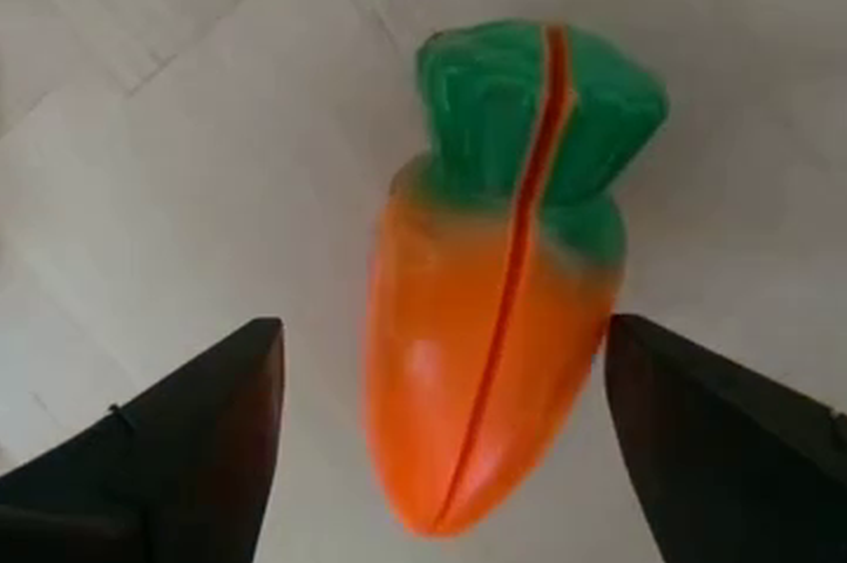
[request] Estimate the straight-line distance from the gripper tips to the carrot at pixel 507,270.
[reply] I estimate 17 millimetres.
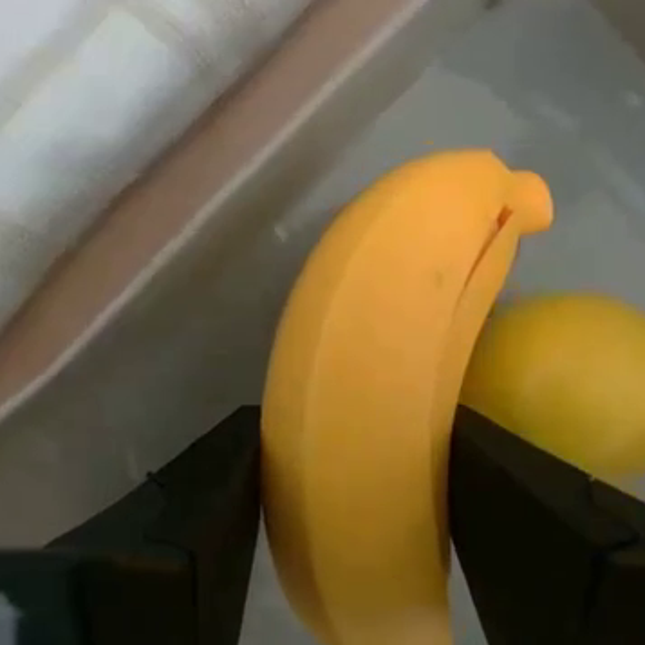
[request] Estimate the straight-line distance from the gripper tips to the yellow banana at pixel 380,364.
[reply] I estimate 35 millimetres.
